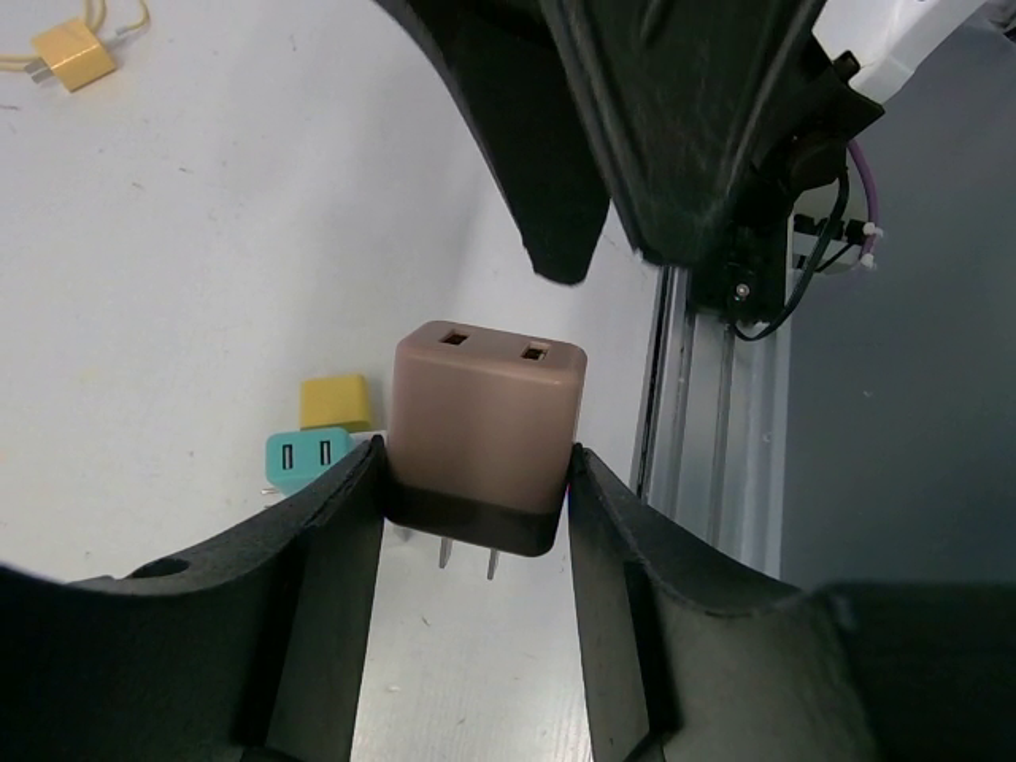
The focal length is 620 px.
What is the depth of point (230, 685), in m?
0.06
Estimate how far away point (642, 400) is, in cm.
43.0
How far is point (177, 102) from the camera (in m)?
0.50
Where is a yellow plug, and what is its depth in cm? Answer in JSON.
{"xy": [72, 54], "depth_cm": 47.5}
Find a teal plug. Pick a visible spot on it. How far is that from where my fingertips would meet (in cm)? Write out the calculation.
Where the fingertips would meet: at (480, 459), depth ~ 14.9 cm
Teal plug: at (297, 456), depth ~ 30.0 cm
Forward = object depth - fingertip depth = 30.0 - 14.9 = 15.1 cm
Right of the fingertips ~ -9.5 cm
Down from the fingertips ~ 1.7 cm
Straight-line distance = sqrt(forward**2 + right**2 + down**2) = sqrt(15.1**2 + (-9.5)**2 + 1.7**2) = 17.9 cm
